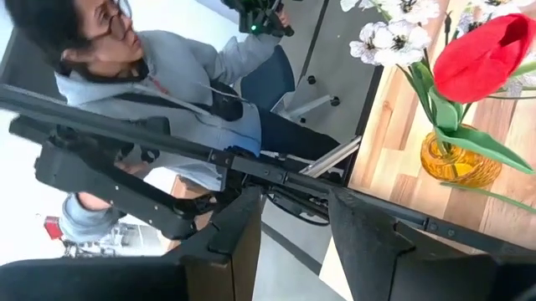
What lateral offset do the fingertips have to make up to be aligned with the yellow vase near (456, 159)? Report lengths in cm.
Answer: Right 19.7 centimeters.
How far must the jaws travel forward to reach the level of the yellow vase near (456, 159)? Report lengths in cm.
Answer: 18.9 centimeters.
